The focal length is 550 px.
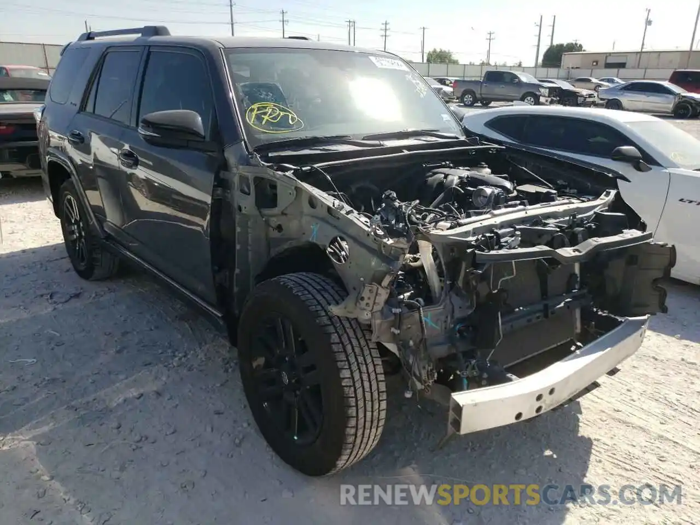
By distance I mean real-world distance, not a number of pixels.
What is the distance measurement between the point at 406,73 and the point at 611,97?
2497 centimetres

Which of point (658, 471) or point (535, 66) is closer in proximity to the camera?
point (658, 471)

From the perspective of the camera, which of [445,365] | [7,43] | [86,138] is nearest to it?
[445,365]

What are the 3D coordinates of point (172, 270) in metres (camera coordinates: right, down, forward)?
(-1.18, 0.05, 3.66)

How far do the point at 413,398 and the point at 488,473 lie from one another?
671mm

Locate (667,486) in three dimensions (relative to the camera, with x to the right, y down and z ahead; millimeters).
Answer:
(1567, 1105, 2711)

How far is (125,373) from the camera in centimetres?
358

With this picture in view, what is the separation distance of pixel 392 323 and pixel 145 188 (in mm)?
2218

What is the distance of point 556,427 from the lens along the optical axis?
3.12 m

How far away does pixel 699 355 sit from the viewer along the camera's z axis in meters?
3.97

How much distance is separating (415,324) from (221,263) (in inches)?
54.2

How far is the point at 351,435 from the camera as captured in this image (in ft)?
7.82

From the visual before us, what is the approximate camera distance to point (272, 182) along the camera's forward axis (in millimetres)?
2756

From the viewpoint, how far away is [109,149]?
4.02m

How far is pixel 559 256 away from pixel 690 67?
60188 millimetres

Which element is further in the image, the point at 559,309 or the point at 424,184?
the point at 424,184

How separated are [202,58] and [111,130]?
1151mm

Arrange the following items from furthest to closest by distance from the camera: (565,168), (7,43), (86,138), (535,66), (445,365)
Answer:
(535,66)
(7,43)
(86,138)
(565,168)
(445,365)

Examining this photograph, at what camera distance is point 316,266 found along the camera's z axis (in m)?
2.90

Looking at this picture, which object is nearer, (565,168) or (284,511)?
(284,511)

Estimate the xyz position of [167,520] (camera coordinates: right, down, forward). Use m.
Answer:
(-0.81, 1.15, 2.44)

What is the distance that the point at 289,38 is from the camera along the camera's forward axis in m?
3.95

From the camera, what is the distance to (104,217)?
4.43 m
